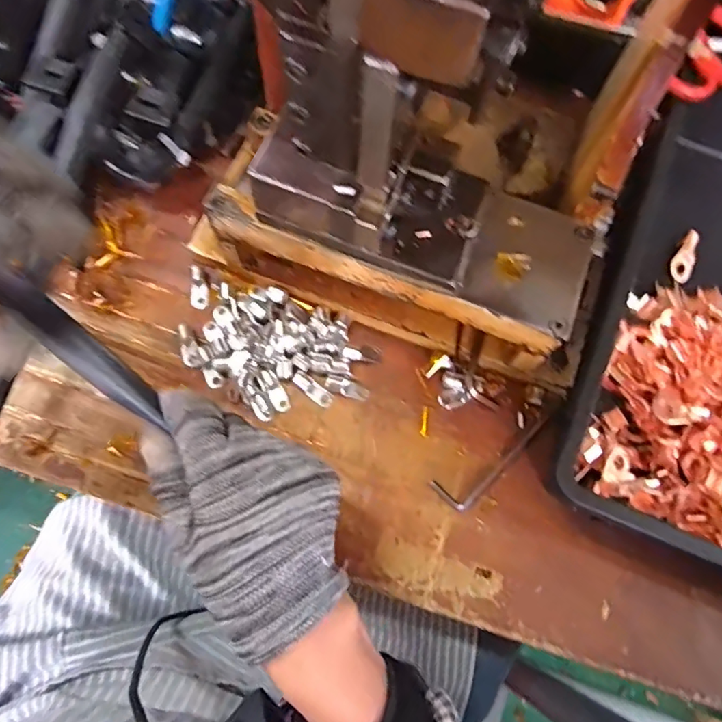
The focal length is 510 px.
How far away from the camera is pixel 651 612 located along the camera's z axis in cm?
33.5

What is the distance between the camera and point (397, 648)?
46.9 centimetres

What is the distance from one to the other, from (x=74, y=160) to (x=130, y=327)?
11.7 centimetres

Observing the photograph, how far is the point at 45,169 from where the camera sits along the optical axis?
0.24m

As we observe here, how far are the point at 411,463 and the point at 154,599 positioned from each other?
260mm

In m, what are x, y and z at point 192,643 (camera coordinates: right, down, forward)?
(-0.135, 0.227, 0.396)

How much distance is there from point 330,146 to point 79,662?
1.368ft

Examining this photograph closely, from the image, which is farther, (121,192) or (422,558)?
(121,192)

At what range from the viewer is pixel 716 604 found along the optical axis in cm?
33.4

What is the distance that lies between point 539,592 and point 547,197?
0.987ft

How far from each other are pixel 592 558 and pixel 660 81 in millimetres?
303

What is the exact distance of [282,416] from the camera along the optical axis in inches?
14.39

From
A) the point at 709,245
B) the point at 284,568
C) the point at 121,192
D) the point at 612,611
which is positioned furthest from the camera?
the point at 709,245

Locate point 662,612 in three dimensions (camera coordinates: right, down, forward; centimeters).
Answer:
(20.3, 16.9, 33.4)

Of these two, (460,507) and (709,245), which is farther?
(709,245)

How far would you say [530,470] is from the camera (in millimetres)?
360

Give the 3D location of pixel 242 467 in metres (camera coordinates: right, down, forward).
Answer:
(-0.051, 0.046, 0.216)

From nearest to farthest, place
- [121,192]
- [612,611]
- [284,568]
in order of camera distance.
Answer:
[284,568], [612,611], [121,192]

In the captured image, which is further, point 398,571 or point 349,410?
point 349,410

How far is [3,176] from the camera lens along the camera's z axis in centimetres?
21.6

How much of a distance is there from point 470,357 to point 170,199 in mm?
280

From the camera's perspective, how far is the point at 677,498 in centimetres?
33.4

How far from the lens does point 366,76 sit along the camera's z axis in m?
0.20
